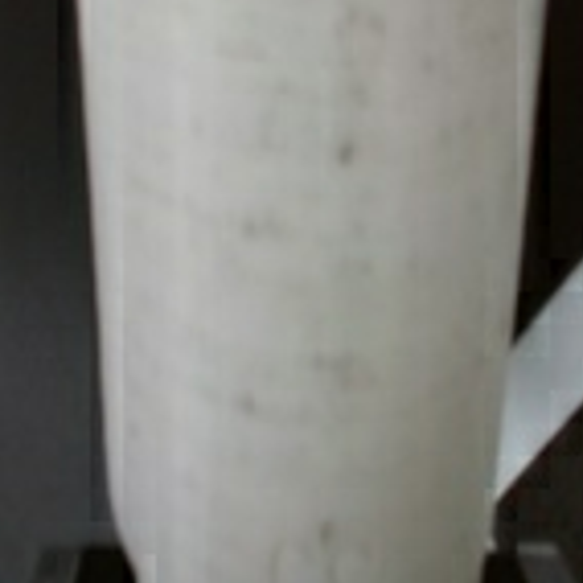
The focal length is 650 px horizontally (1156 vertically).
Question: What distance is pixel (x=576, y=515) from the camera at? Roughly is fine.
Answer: 109 mm

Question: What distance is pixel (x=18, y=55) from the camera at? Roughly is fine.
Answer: 98 mm

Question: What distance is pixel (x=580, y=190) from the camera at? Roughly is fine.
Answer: 100 mm

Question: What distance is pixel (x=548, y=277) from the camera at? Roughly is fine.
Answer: 102 mm

